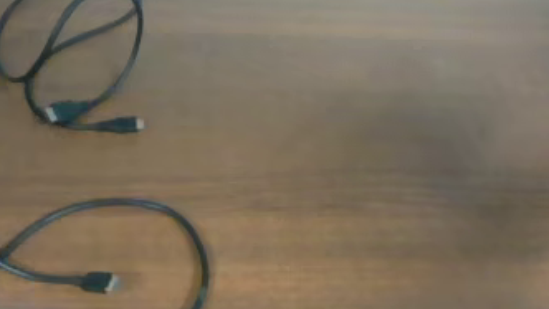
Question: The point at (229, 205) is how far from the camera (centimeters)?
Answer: 47.4 cm.

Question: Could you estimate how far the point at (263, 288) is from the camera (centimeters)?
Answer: 42.4 cm.

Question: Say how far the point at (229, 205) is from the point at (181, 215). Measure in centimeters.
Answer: 4.4 cm.

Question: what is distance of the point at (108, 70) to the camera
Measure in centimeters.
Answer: 57.4 cm.

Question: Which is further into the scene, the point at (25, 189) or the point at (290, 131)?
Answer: The point at (290, 131).

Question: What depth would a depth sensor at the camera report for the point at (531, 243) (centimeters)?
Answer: 50.1 cm.

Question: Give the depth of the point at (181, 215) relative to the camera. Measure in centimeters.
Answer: 45.8 cm.

